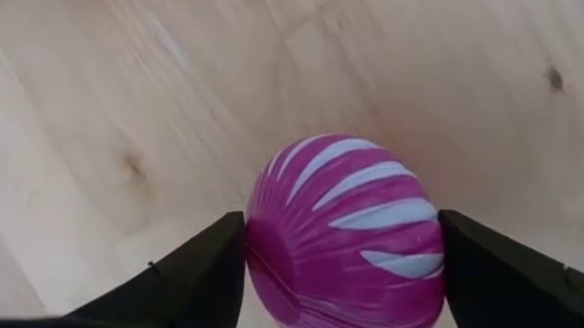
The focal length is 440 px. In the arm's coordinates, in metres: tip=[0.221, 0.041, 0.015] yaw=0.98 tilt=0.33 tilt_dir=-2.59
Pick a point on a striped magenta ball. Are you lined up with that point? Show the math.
Striped magenta ball: pixel (347, 251)
Going straight down, the gripper lands at: (338, 229)
Offset right in the picture ≈ 0.007 m
Offset up in the picture ≈ 0.004 m
Picture right, in the arm's axes = (cos(yaw), sin(yaw)) = (cos(0.98), sin(0.98)) = (0.557, 0.830)
Picture up, in the arm's axes = (-sin(yaw), cos(yaw)) = (-0.830, 0.557)
Move = offset right × picture right + offset up × picture up = 0.007 × (0.557, 0.830) + 0.004 × (-0.830, 0.557) = (0.001, 0.008) m
New position = tip + move = (0.221, 0.041) + (0.001, 0.008) = (0.222, 0.049) m
Length of the move = √(0.001² + 0.008²) = 0.008 m
Lined up (within 0.02 m)? 0.008 < 0.02, so yes
